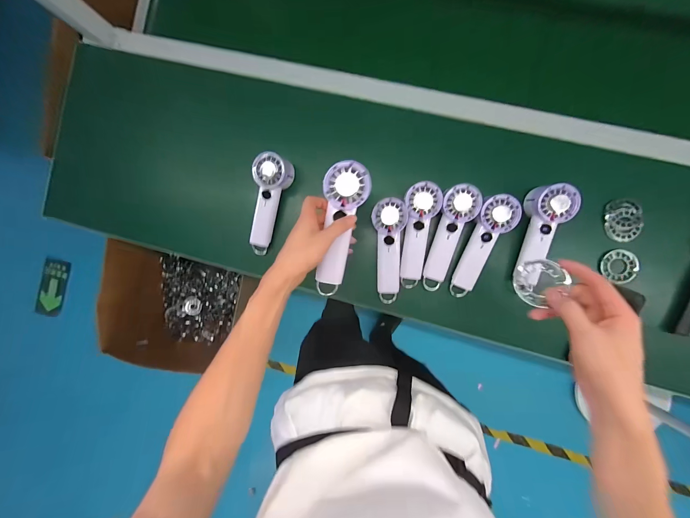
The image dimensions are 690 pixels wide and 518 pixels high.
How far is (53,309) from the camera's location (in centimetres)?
167.3

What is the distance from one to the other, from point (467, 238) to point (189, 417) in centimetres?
49.5

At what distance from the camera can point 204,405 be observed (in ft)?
1.076

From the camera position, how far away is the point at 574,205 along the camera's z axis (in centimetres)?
49.6

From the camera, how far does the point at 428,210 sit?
53.3cm

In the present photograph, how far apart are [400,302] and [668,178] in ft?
1.823

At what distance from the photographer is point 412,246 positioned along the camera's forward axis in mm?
565

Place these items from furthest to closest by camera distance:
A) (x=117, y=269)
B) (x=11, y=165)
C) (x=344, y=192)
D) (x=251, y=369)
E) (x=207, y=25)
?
(x=11, y=165) → (x=117, y=269) → (x=207, y=25) → (x=344, y=192) → (x=251, y=369)

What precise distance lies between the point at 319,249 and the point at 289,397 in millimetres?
231

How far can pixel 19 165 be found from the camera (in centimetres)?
143.6

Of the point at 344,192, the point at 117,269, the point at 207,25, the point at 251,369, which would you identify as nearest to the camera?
the point at 251,369

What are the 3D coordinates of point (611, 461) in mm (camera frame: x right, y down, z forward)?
(259, 197, 295)

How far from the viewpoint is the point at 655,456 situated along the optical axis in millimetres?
274

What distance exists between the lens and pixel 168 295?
125.7cm

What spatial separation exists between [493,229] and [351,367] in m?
0.337

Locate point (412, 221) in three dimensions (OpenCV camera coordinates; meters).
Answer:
(0.122, -0.069, 0.550)

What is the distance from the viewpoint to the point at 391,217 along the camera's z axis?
0.539 metres

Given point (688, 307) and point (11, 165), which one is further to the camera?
point (11, 165)

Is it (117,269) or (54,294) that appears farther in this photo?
(54,294)

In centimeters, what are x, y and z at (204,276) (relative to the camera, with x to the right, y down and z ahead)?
(-57.6, 7.1, 123.6)

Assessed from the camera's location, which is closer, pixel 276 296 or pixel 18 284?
pixel 276 296

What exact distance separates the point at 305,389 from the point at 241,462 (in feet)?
0.963

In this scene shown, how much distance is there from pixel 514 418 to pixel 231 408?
0.574m
